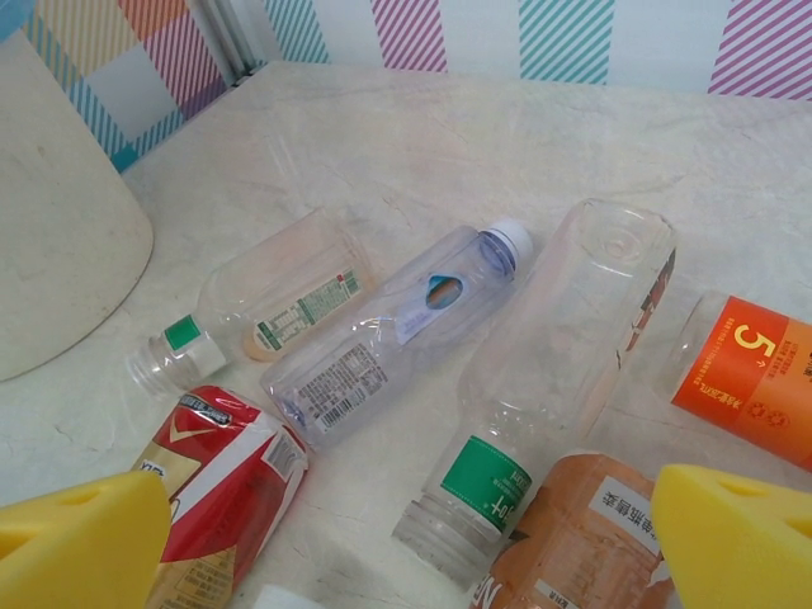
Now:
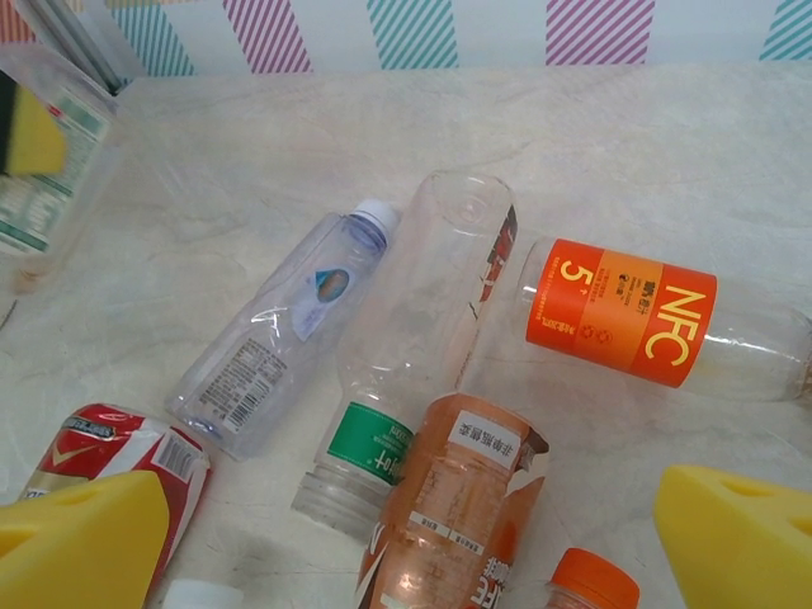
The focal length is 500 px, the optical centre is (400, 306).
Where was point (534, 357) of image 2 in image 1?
[671, 419]
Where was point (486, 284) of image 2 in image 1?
[635, 332]
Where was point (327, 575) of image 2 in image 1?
out of view
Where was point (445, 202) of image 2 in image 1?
[598, 234]
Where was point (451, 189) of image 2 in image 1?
[605, 221]
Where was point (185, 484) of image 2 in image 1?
[285, 482]
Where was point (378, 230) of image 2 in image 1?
[508, 250]
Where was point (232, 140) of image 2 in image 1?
[360, 133]
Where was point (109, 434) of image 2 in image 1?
[225, 421]
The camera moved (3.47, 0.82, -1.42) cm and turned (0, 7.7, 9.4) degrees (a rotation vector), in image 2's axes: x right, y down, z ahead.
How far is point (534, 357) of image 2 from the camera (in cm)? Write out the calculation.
In image 1: (671, 419)
Lens distortion: small
With the camera's turn undone = (671, 419) rotated by (0, -7.7, -9.4) degrees = (603, 374)
Shift in x = 603 − 534 = 69 px
Pixels from centre = 603 − 400 = 203 px
Depth = (focal length × move right − pixels from centre × move ahead) / shift = (500 × 3.47 − 203 × (-1.42)) / 69 = (1735 − (-288.26)) / 69 = 2023.26 / 69 = 29.3 cm
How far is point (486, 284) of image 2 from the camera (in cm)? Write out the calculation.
In image 1: (635, 332)
Lens distortion: small
With the camera's turn undone = (635, 332) rotated by (0, -7.7, -9.4) degrees = (559, 299)
Shift in x = 559 − 486 = 73 px
Pixels from centre = 559 − 400 = 159 px
Depth = (focal length × move right − pixels from centre × move ahead) / shift = (500 × 3.47 − 159 × (-1.42)) / 73 = (1735 − (-225.78)) / 73 = 1960.78 / 73 = 26.9 cm
